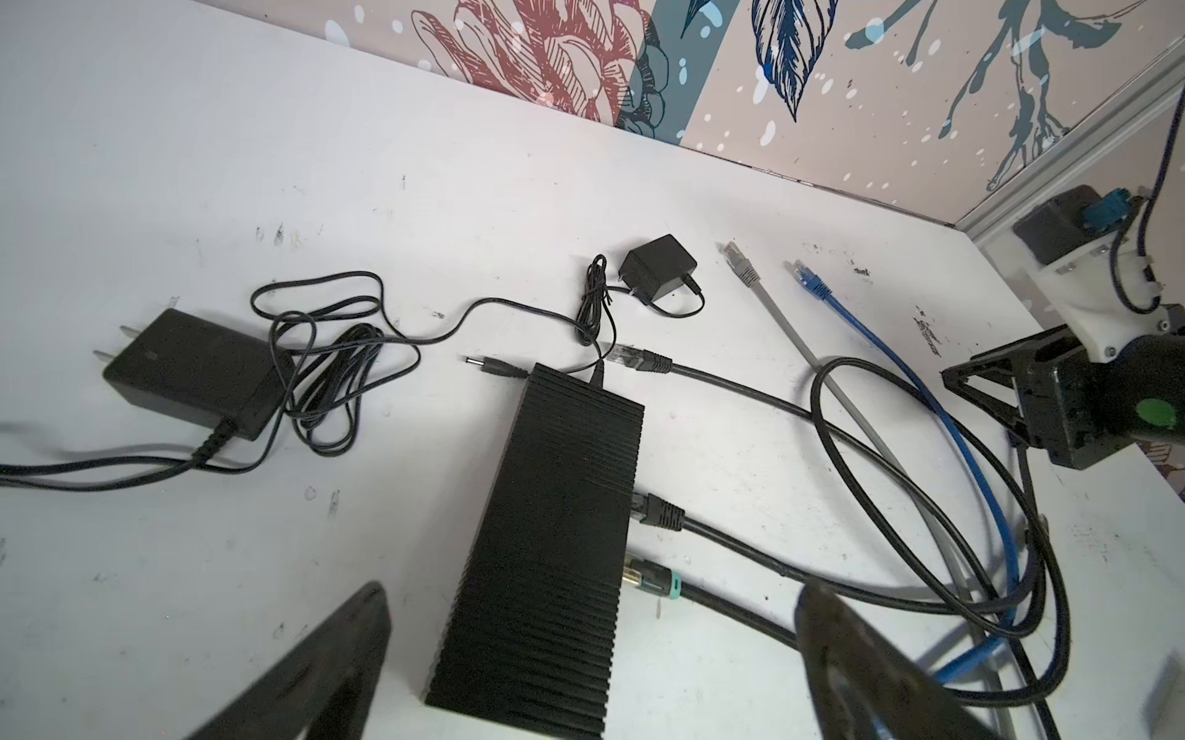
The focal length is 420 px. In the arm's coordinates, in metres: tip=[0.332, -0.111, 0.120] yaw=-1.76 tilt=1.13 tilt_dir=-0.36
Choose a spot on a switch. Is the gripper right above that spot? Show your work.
Switch: pixel (551, 512)
Spot straight below the gripper: (509, 638)
Error right in the picture ≈ 0.014 m
Error up in the picture ≈ 0.045 m
Picture right, in the arm's axes = (cos(yaw), sin(yaw)) = (cos(-1.76), sin(-1.76)) = (-0.188, -0.982)
Picture up, in the arm's axes = (-sin(yaw), cos(yaw)) = (0.982, -0.188)
Move = error right × picture right + error up × picture up = 0.014 × (-0.188, -0.982) + 0.045 × (0.982, -0.188) = (0.042, -0.022) m
New position = tip + move = (0.332, -0.111) + (0.042, -0.022) = (0.374, -0.133) m
Distance to move = √(0.042² + (-0.022)²) = 0.047 m
Lined up (within 0.02 m)? 0.047 ≥ 0.02, so no
